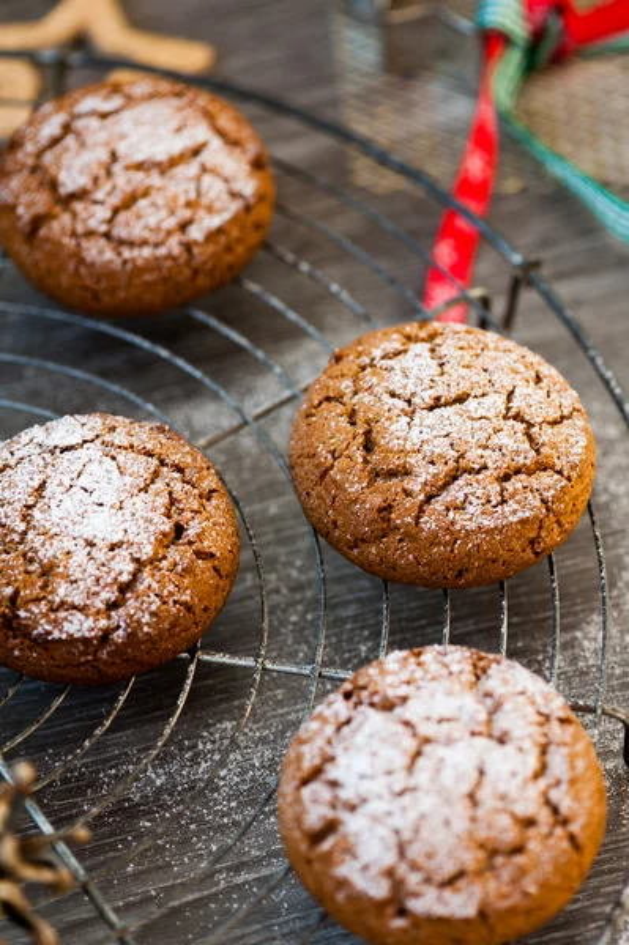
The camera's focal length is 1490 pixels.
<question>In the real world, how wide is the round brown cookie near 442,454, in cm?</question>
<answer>Somewhere near 6.0 cm.</answer>
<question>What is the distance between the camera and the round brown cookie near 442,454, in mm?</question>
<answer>It's roughly 293 mm from the lens.</answer>
